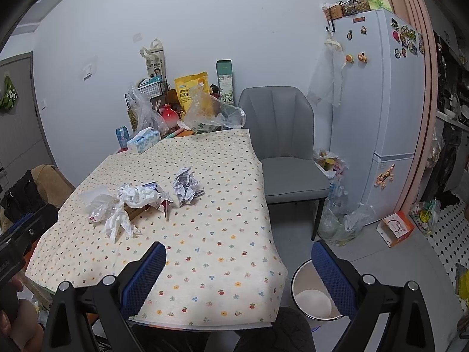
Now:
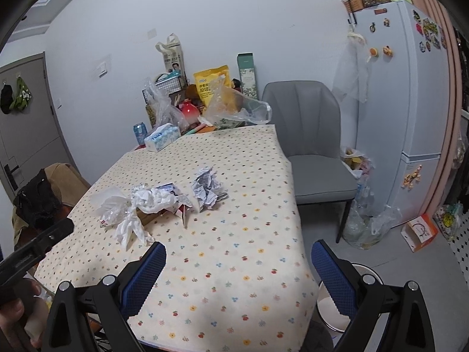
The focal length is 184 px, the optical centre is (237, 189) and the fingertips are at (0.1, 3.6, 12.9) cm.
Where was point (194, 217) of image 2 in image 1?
[174, 211]
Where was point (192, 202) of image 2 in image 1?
[173, 199]
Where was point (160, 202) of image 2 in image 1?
[145, 198]
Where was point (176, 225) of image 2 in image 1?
[159, 219]
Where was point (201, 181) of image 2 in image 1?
[181, 179]
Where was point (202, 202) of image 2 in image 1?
[182, 197]
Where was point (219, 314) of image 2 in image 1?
[199, 290]
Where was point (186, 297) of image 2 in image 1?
[170, 278]
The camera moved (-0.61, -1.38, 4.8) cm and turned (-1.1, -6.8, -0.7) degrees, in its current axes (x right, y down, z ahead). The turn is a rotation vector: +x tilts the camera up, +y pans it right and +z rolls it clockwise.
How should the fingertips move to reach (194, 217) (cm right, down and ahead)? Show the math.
Match in image 1: (174, 211)
Lens distortion: too large to triangulate
Depth by eye: about 33.4 cm
Right of the camera: about -8.2 cm
Down from the camera: about 5.2 cm
Offset = (right, down, depth) - fingertips = (-8.2, 5.2, 33.4) - (0.1, 3.6, 12.9) = (-8.3, 1.6, 20.5) cm
Between the fingers? no
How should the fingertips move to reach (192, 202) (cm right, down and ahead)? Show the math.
Match in image 1: (173, 199)
Lens distortion: small
Corrected for the turn = (173, 199) rotated by (1.1, 6.8, 0.7) degrees = (197, 195)
Parallax in y = 195 - 202 = -7 px, too small to triangulate
Depth by eye: about 37.1 cm
Right of the camera: about -9.3 cm
Down from the camera: about 2.8 cm
Offset = (right, down, depth) - fingertips = (-9.3, 2.8, 37.1) - (0.1, 3.6, 12.9) = (-9.4, -0.8, 24.2) cm
Between the fingers? no
